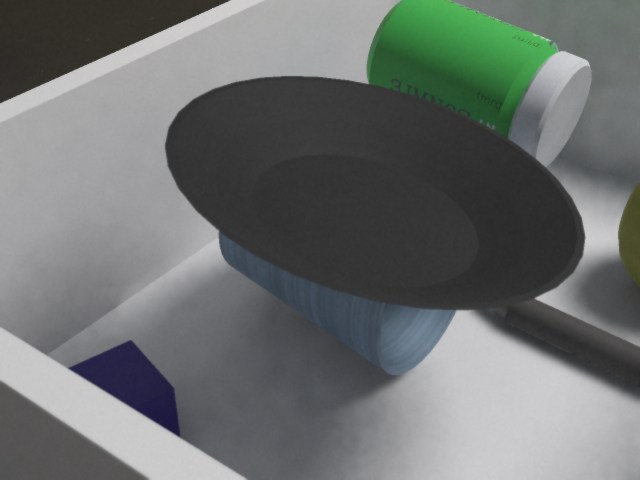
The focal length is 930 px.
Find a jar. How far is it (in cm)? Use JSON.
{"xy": [482, 72], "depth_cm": 42.3}
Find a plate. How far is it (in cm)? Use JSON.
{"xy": [375, 193], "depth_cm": 35.9}
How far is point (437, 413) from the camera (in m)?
0.39
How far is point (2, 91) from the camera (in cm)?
64.8
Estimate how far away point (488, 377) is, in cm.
40.9
